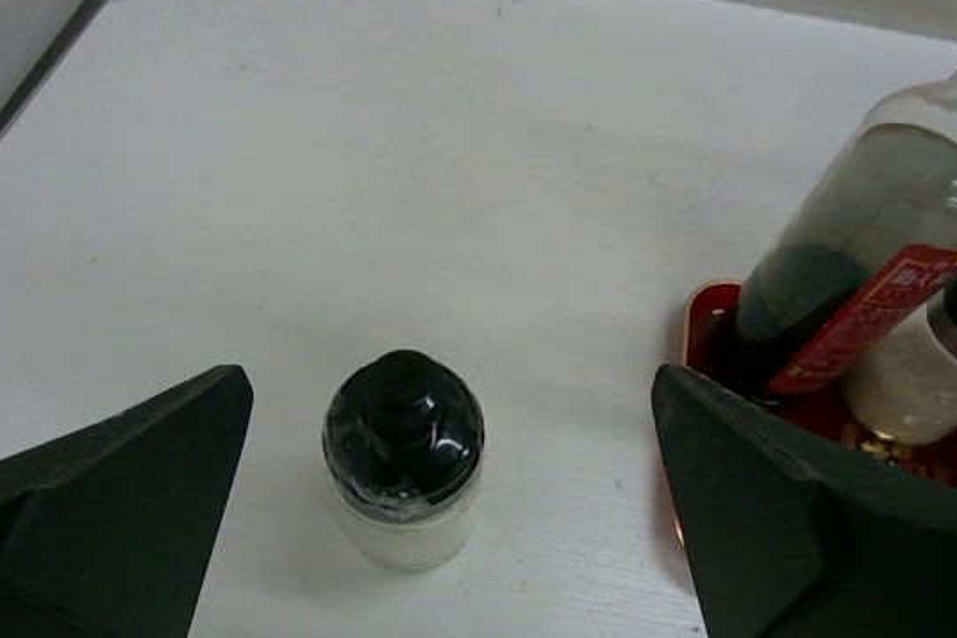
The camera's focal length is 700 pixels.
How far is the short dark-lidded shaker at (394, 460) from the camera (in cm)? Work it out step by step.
Physical span ~ 5.5 cm
Edge pixels: (324, 460), (482, 460)
Apparent span = 482 - 324 = 158 px
Distance from the camera = focal length * physical span / apparent span = 700 * 5.5 / 158 = 24.4 cm
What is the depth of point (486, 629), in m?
0.314
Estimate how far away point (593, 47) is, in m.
0.527
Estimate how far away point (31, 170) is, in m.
0.439
